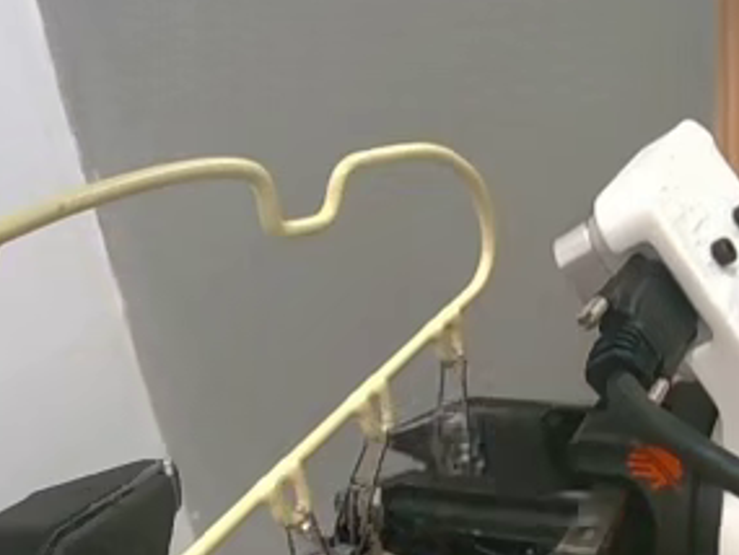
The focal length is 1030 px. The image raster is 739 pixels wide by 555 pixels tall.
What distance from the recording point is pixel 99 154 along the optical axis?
97.8cm

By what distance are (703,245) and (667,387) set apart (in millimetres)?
30

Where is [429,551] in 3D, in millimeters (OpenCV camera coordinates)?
(14, 65, 236)

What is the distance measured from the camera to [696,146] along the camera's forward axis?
0.677 feet

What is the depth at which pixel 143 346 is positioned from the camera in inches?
41.79

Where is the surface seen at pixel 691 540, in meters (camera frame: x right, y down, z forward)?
(0.068, 0.055, 0.206)

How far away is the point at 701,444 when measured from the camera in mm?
169

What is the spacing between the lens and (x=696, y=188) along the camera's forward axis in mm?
199

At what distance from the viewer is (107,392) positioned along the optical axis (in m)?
1.040

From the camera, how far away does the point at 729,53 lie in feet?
1.428

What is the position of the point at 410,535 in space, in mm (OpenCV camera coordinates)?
(9, 61, 236)

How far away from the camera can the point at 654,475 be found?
19.7cm

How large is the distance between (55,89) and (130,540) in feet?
3.045

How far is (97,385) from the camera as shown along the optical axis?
1031 millimetres
